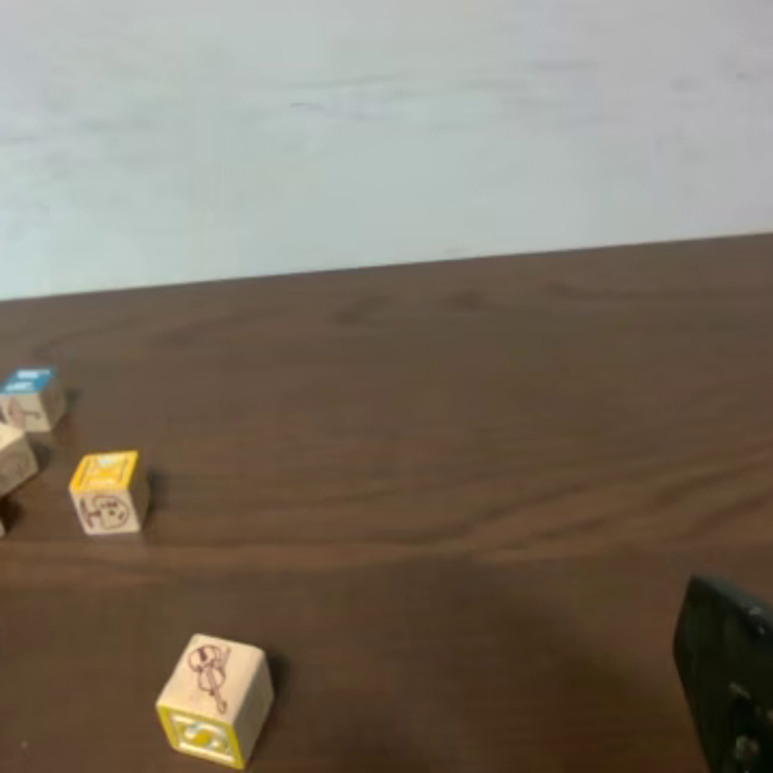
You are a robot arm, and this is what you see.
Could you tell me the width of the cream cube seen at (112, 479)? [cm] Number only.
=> 3.7
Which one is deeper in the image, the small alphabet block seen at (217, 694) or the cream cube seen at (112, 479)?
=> cream cube
